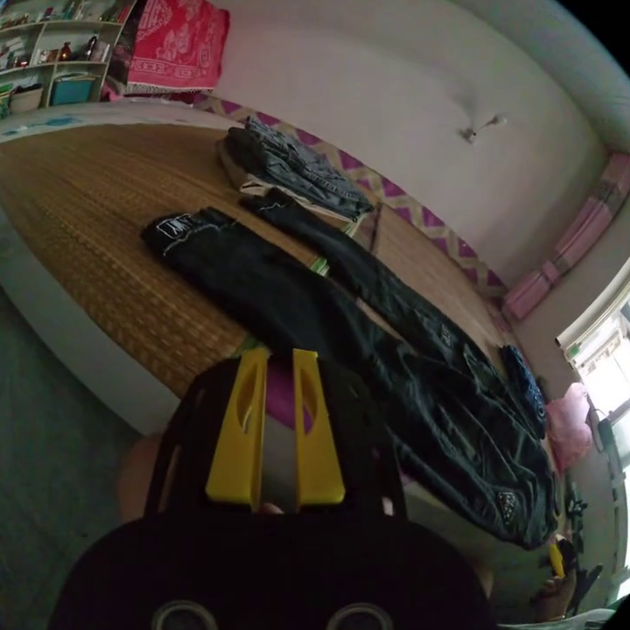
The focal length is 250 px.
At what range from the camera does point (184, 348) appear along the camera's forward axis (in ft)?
0.665

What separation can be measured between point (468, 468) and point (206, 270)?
455mm

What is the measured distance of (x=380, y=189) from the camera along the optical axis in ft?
6.385

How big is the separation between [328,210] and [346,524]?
0.719 meters

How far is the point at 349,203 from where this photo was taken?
68.8cm

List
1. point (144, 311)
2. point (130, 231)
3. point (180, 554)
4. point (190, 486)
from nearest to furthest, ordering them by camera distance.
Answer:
1. point (180, 554)
2. point (190, 486)
3. point (144, 311)
4. point (130, 231)

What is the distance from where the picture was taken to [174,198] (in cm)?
36.2

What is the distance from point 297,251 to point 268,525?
1.393ft

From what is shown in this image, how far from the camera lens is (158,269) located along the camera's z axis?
0.230 m

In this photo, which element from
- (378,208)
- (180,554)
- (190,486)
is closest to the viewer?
(180,554)

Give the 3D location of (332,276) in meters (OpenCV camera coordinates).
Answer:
(0.033, -0.071, 0.466)

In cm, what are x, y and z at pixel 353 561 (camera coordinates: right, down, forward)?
(1.1, 5.1, 3.6)

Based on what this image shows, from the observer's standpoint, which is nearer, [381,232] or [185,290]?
[185,290]

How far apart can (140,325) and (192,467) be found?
19.9 cm

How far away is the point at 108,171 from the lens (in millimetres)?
335

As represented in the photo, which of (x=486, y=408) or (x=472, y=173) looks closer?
(x=486, y=408)

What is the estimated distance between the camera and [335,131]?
176.0cm

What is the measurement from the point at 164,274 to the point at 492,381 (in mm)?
754

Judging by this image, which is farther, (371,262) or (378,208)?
(378,208)

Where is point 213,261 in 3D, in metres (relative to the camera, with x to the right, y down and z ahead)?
(-0.111, -0.062, 0.257)

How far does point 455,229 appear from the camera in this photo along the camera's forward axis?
195.0cm

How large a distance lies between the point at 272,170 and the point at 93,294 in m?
0.451

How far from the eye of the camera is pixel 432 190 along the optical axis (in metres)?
1.839
